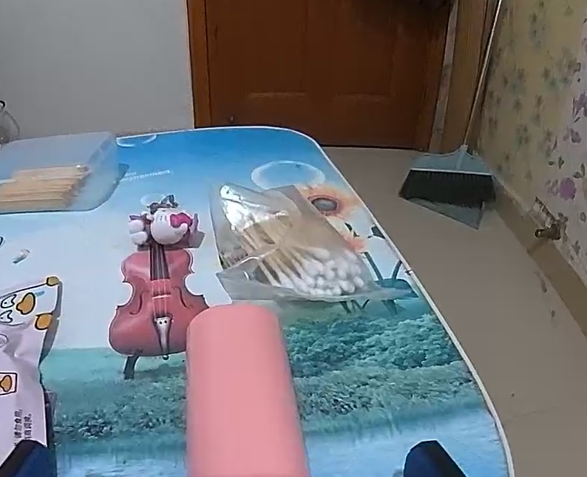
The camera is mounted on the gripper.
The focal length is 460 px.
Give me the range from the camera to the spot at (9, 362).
14.4 cm
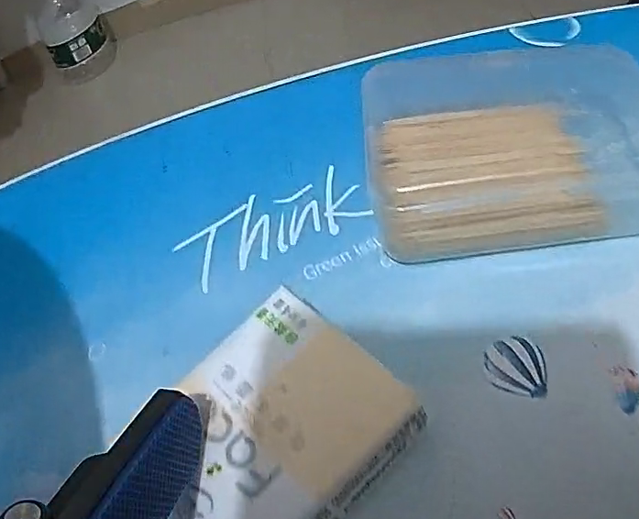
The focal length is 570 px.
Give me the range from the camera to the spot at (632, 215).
15.1 cm
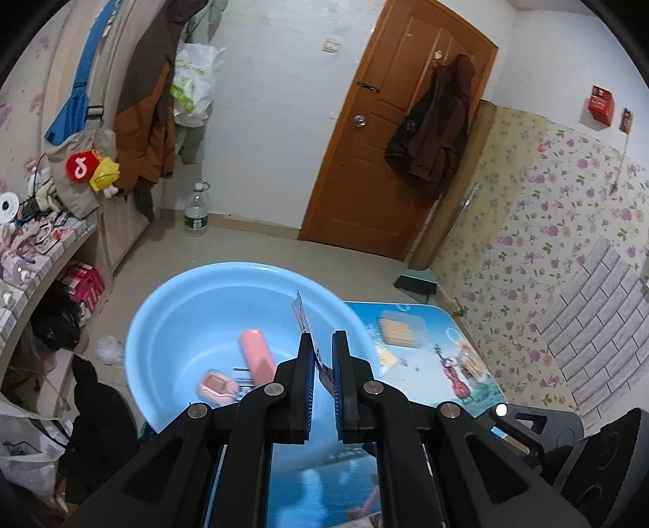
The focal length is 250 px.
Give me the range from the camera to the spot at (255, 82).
103.8 cm
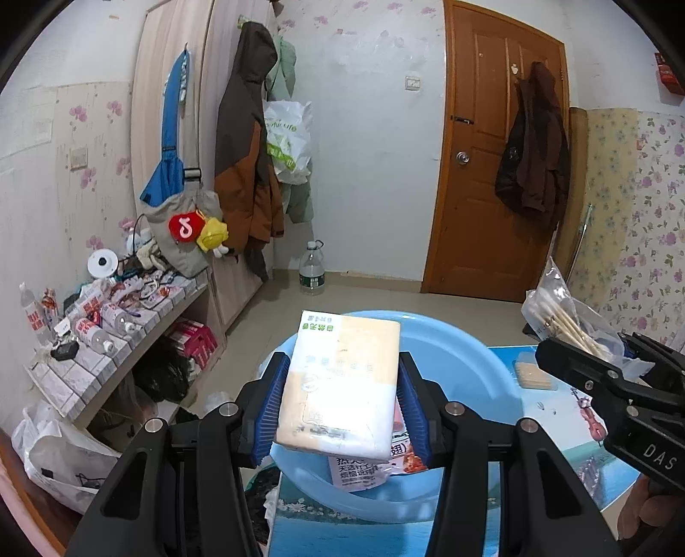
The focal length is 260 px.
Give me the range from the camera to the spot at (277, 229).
111.0 cm
